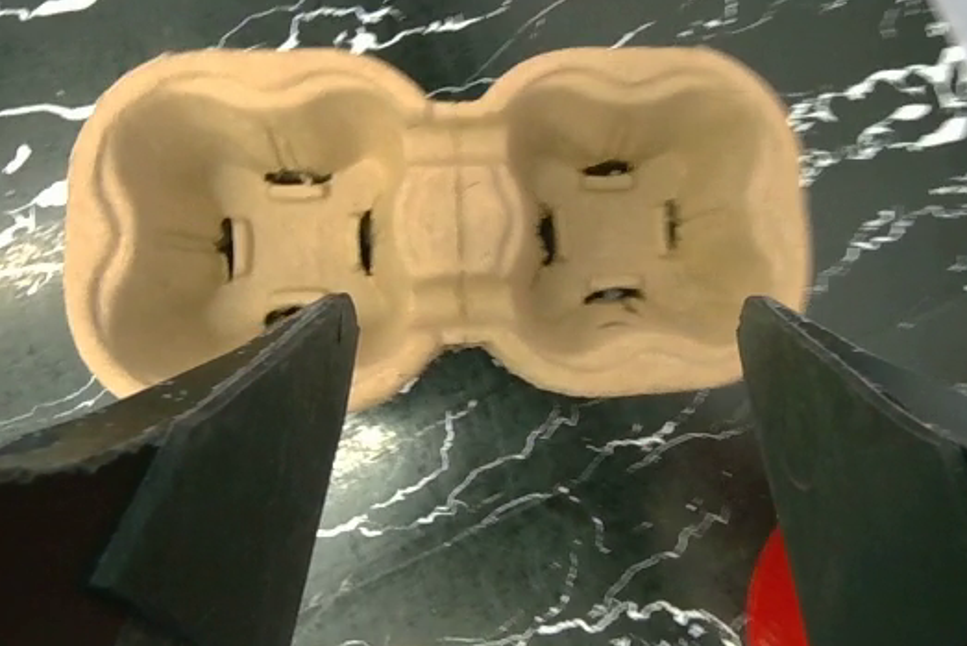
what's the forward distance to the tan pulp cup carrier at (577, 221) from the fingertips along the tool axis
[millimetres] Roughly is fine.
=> 81 millimeters
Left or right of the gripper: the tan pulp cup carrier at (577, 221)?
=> right
